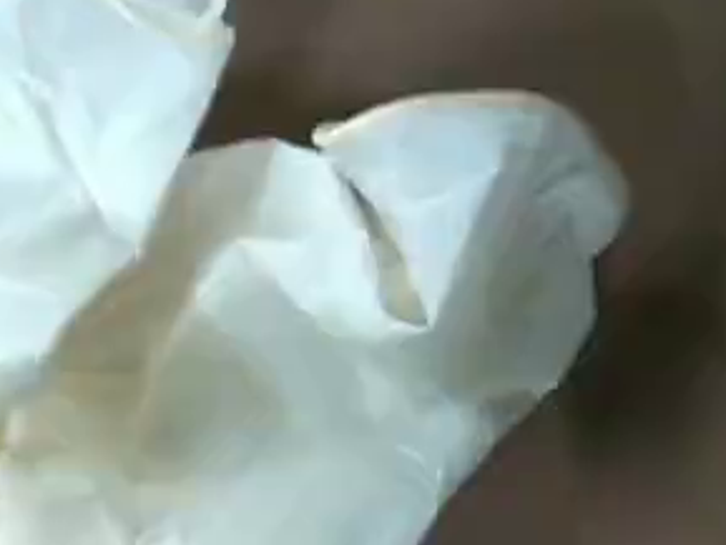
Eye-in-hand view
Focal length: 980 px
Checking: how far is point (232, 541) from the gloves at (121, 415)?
Roughly 1.2 inches
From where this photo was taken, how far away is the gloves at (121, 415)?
Roughly 6.7 inches
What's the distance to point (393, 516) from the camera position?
Roughly 6.7 inches
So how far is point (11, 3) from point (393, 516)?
Roughly 4.2 inches
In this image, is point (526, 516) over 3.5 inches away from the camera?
Yep
